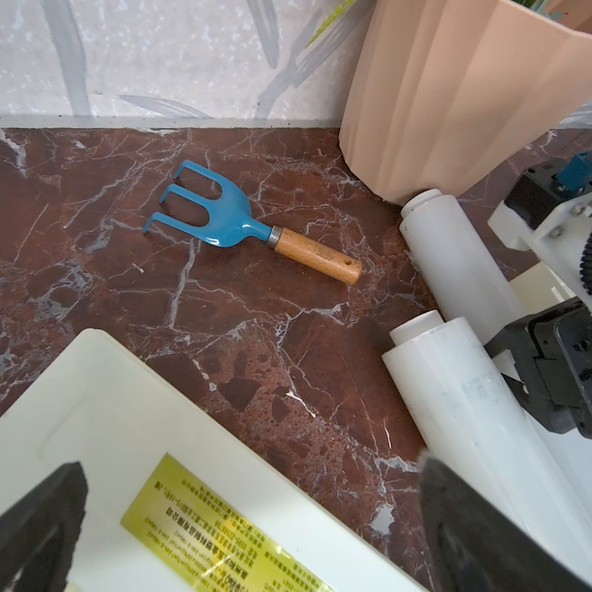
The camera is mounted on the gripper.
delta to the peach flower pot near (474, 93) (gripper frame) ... Right 16.5 cm / up 9.6 cm / forward 21.8 cm
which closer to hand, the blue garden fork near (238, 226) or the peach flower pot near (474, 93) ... The blue garden fork
